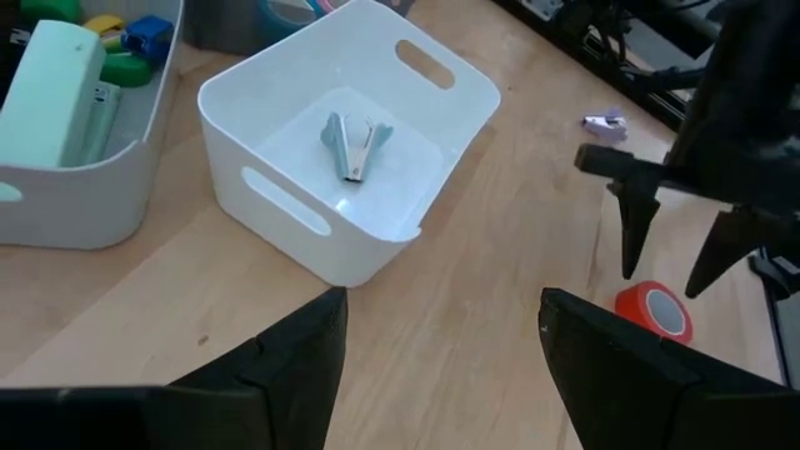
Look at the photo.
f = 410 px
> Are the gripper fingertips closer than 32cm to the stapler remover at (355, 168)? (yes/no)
yes
